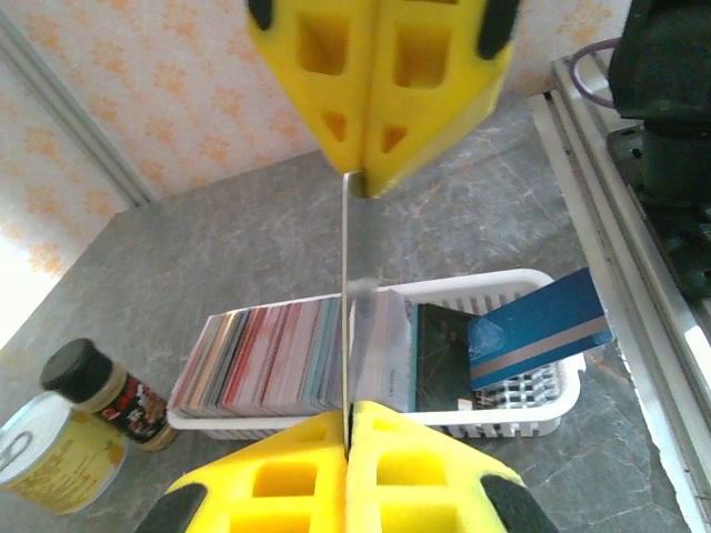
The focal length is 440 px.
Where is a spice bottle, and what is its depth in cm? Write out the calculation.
Location: (94, 382)
Edge pixels: (52, 355), (176, 432)
Size in the image = sqrt((176 - 52)**2 + (432 - 355)**2) = 146 px
Physical size ~ 10.8 cm
Depth = focal length * physical size / size in the image = 440 * 10.8 / 146 = 32.5 cm
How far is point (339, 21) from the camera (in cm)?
8.2
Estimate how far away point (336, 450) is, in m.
0.071
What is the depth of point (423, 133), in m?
0.085
